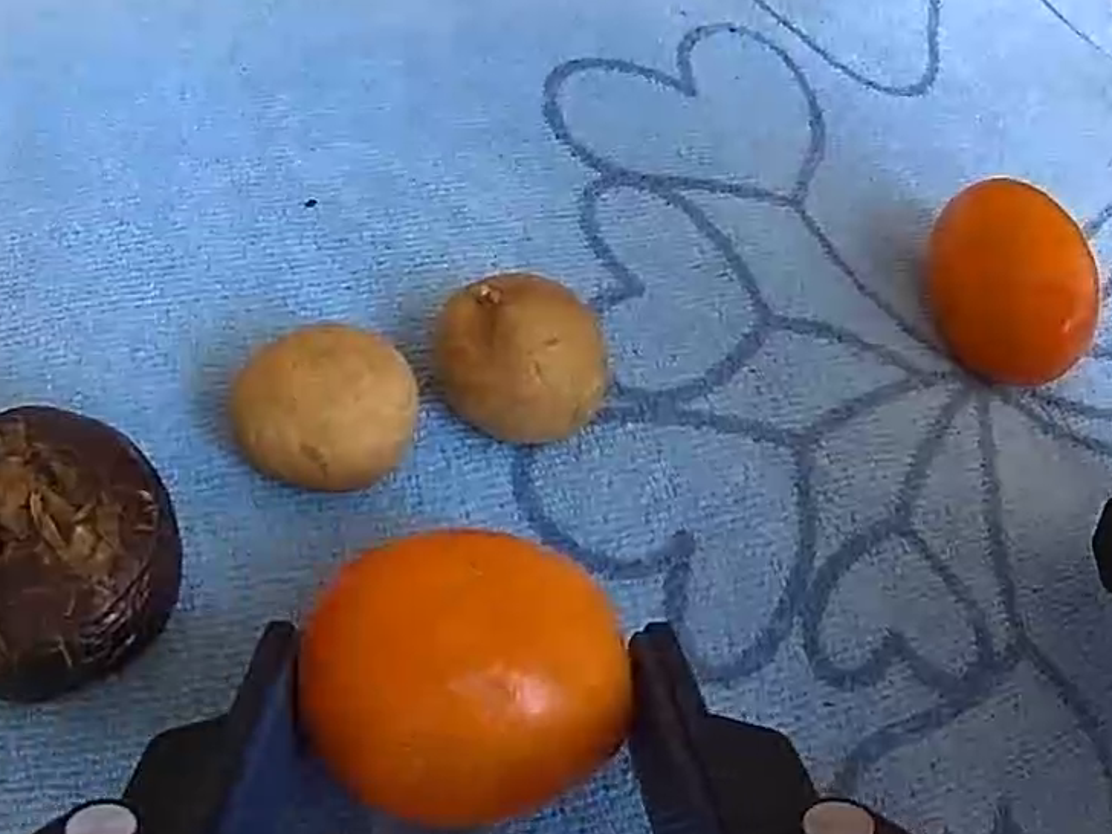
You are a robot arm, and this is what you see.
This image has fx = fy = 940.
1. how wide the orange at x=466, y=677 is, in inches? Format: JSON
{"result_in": 1.5}
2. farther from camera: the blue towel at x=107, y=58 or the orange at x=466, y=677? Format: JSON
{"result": "blue towel"}
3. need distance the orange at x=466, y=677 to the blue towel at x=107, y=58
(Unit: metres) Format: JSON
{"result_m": 0.167}
